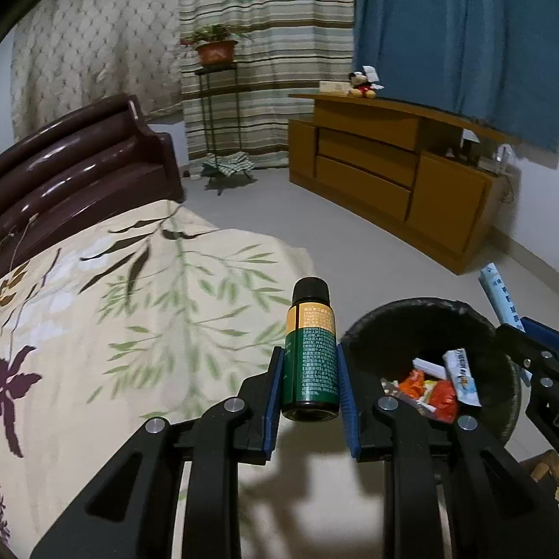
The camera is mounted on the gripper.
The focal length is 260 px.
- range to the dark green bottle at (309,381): 98 millimetres
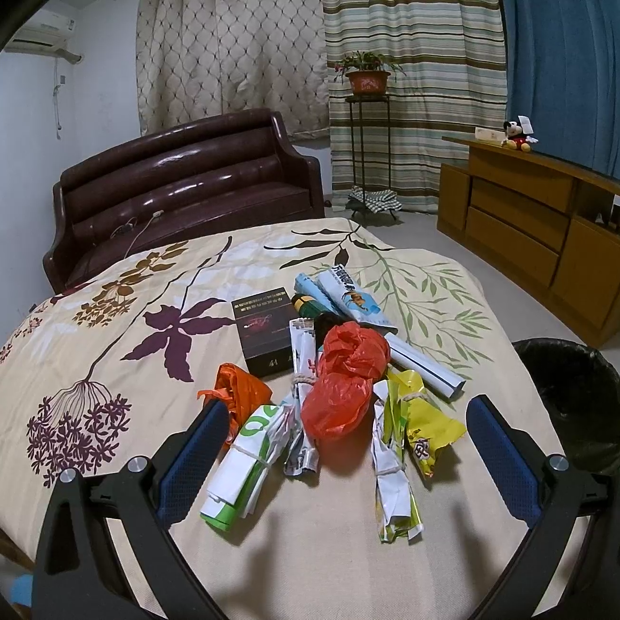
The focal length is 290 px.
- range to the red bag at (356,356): 174 millimetres
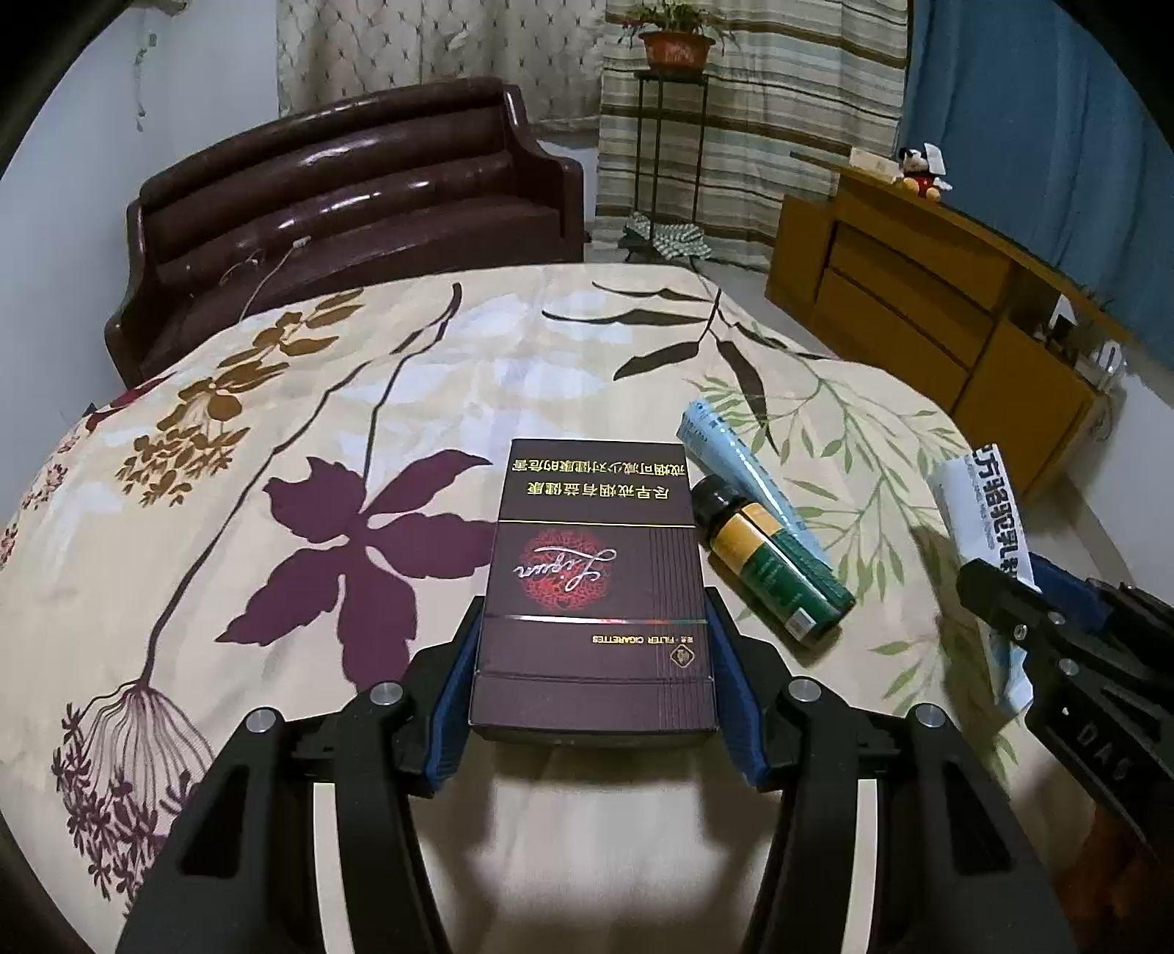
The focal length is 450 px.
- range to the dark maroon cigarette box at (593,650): 98 millimetres
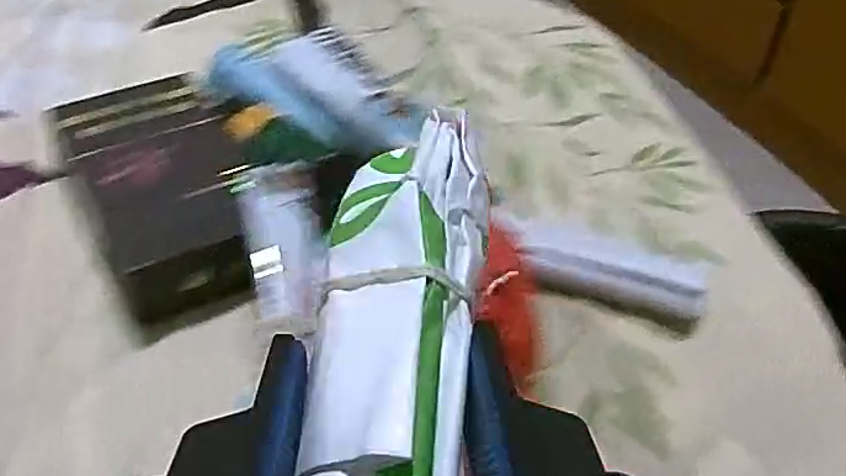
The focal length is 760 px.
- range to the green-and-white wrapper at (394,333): 108 millimetres
